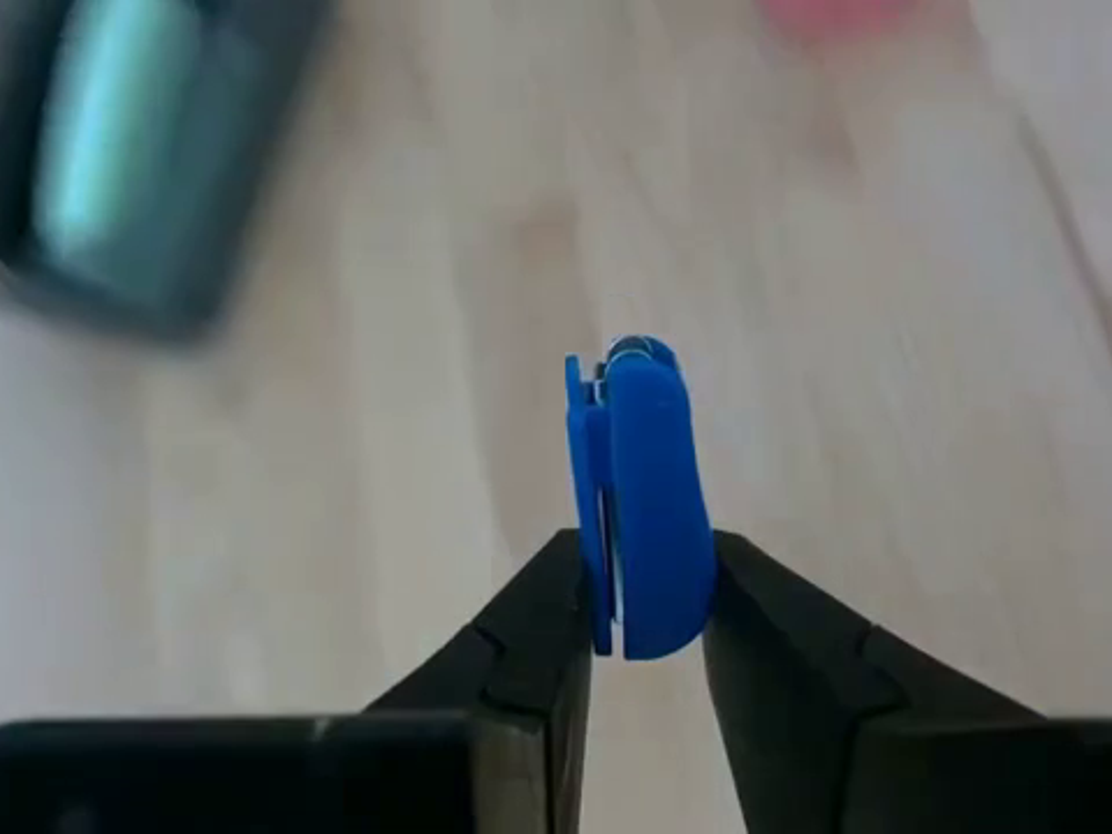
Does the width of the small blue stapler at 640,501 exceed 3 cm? no
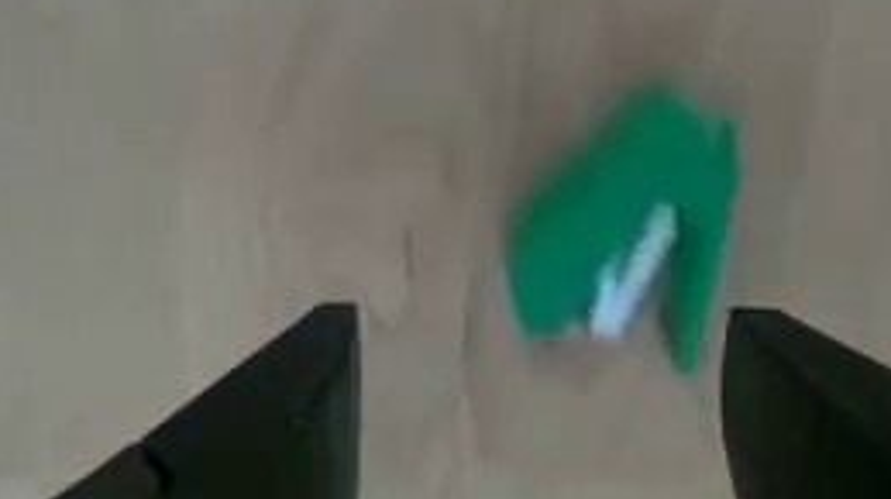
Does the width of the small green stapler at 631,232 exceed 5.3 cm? no
